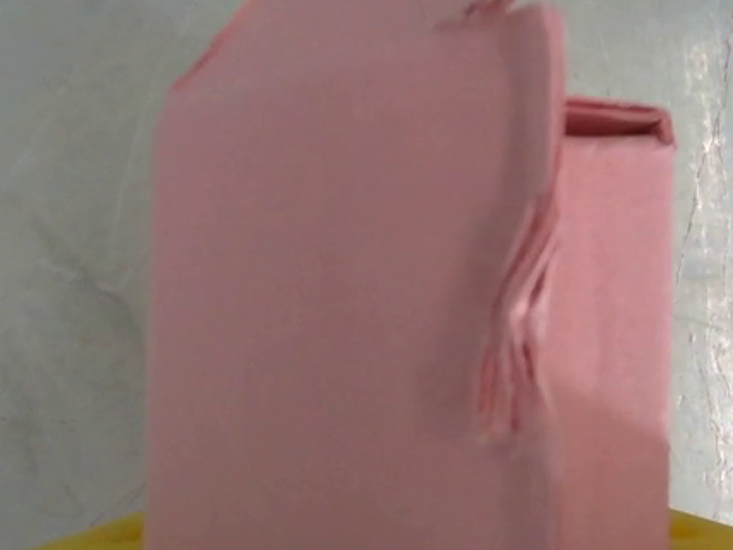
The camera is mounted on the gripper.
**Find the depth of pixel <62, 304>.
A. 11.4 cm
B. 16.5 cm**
B.

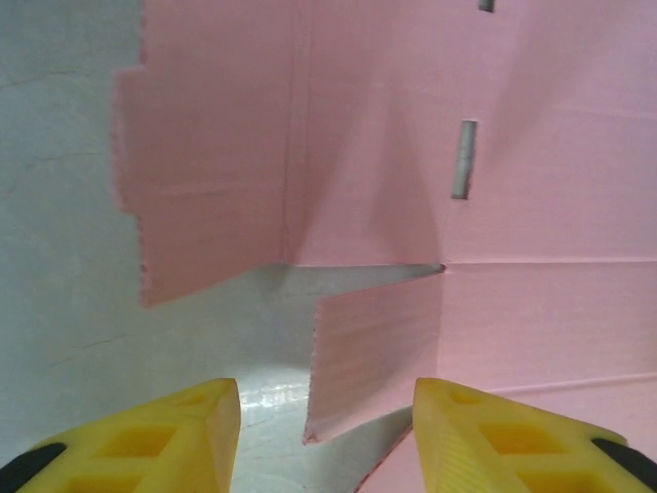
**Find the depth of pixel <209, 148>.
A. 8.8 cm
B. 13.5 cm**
A.

